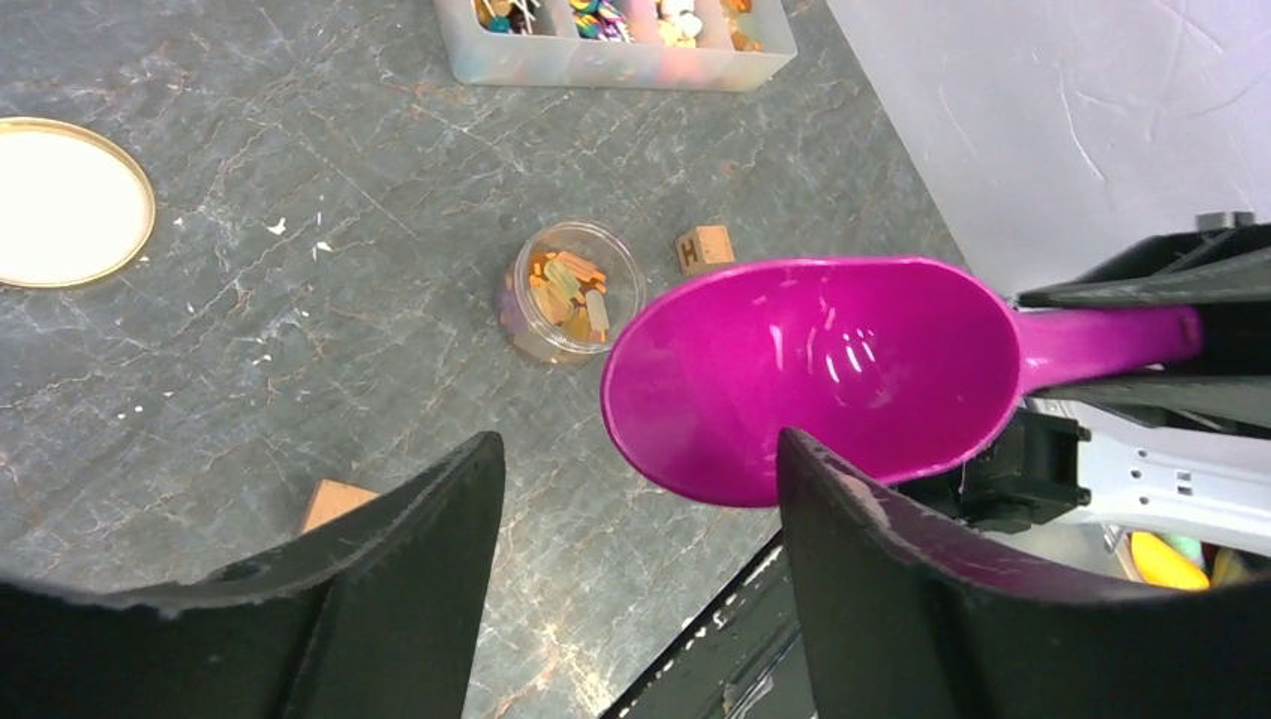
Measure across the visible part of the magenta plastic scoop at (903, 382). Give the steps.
Real size ≈ 5.8 cm
Edges: (880, 258), (921, 476)
Size in the image = √((921 − 880)² + (476 − 258)²) = 222 px
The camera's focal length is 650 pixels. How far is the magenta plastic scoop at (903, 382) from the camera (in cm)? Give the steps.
Distance from the camera = focal length × real size ÷ size in the image = 650 × 5.8 ÷ 222 = 17.0 cm
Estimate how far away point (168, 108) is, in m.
0.350
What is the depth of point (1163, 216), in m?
0.608
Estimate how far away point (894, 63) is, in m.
0.718
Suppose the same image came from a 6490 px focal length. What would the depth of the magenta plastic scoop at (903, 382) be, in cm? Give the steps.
Distance from the camera = focal length × real size ÷ size in the image = 6490 × 5.8 ÷ 222 = 169.6 cm
